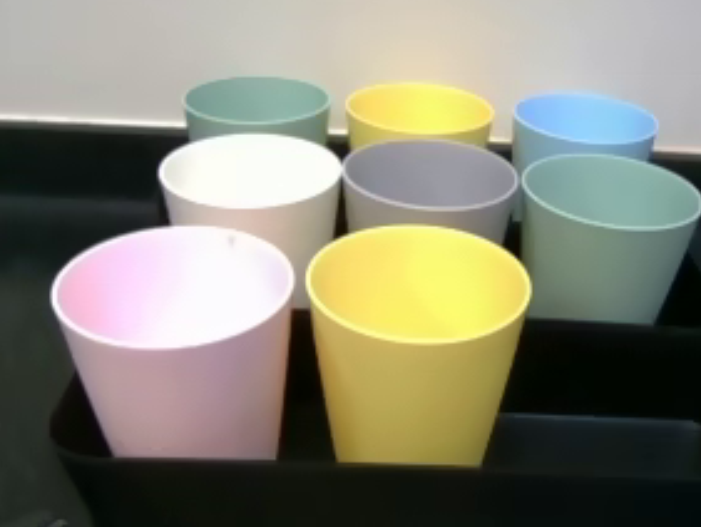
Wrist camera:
Q: A robot computes the horizontal offset from the yellow cup at (416,287) to the pink cup at (172,294) in image pixels, with x increasing rightward. Is that offset positive or negative?
A: Negative
Q: If you stood beside the camera facing the same way as the lens, which side is the tray at (652,448) on, left or right?
A: Right
Q: Of the pink cup at (172,294) or the yellow cup at (416,287), which would a right-moving sweep hit last?
A: The yellow cup
